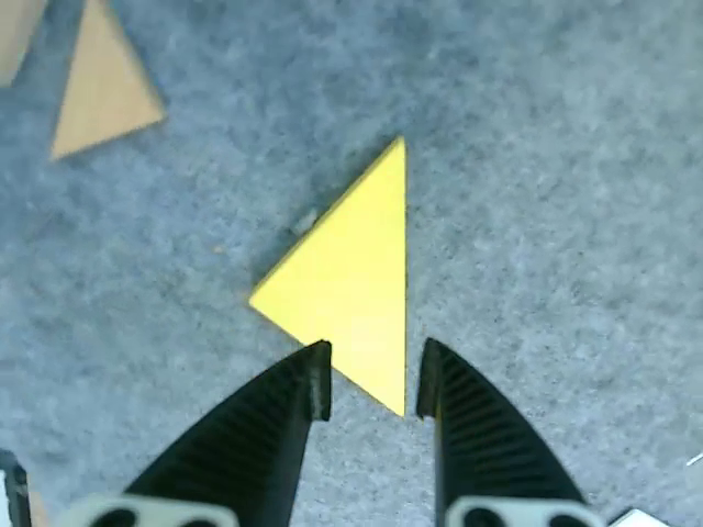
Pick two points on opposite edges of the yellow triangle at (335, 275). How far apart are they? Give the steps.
Physical size ≈ 4.4 cm
Opposite edges: (266, 275), (407, 277)
Size in pixels = √((407 - 266)² + (277 - 275)²) = 141 px
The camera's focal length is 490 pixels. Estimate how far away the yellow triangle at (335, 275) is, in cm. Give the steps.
Distance from the camera = focal length × physical size / size in pixels = 490 × 4.4 / 141 = 15.3 cm
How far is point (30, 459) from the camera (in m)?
0.199
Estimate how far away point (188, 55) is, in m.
0.137
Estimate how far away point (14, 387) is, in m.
0.183
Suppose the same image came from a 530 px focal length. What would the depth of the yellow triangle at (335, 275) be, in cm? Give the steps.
Distance from the camera = focal length × physical size / size in pixels = 530 × 4.4 / 141 = 16.5 cm
